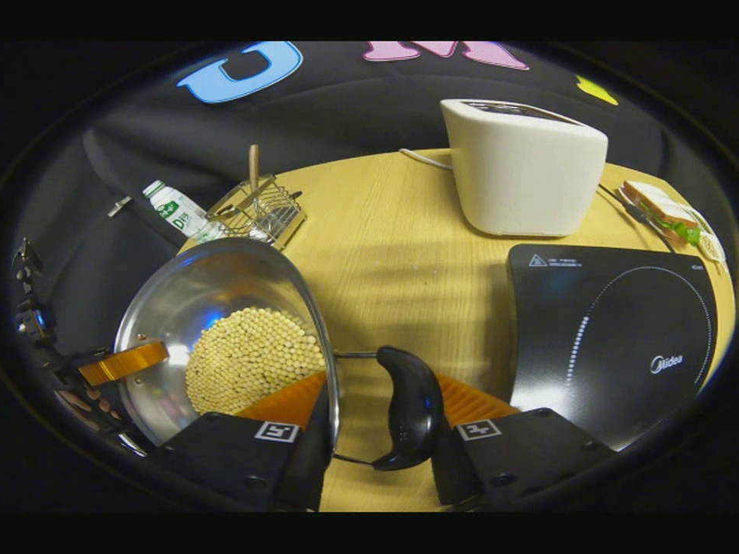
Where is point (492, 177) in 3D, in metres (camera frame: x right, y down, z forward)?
(0.112, -0.108, 0.172)

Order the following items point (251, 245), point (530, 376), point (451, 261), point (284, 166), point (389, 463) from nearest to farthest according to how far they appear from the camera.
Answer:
point (389, 463), point (530, 376), point (251, 245), point (451, 261), point (284, 166)

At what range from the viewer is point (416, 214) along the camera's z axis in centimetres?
29.2

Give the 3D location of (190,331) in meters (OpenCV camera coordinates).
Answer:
(-0.207, 0.064, 0.197)

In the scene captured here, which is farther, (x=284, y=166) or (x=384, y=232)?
(x=284, y=166)

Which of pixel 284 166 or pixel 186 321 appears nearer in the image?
pixel 186 321

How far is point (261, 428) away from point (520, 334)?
15.6 cm

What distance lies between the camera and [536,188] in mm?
152

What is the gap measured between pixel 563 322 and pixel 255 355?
0.842ft

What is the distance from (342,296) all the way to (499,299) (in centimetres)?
16.2

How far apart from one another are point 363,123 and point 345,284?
1.441 feet

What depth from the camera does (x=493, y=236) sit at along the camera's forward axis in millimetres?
238

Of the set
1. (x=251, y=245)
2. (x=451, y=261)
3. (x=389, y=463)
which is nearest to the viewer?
(x=389, y=463)

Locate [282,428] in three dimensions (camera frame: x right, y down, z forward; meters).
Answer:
(-0.033, 0.062, 0.063)

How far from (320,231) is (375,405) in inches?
10.52

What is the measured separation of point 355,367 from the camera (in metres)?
0.196

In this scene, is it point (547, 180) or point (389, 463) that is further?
point (547, 180)

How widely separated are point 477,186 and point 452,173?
17.4cm

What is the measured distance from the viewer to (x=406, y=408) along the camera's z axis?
0.276ft

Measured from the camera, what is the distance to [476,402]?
85 millimetres

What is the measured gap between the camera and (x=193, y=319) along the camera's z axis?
0.655 ft

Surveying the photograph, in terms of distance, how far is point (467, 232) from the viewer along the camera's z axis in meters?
0.252

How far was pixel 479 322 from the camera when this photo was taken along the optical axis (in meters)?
0.188
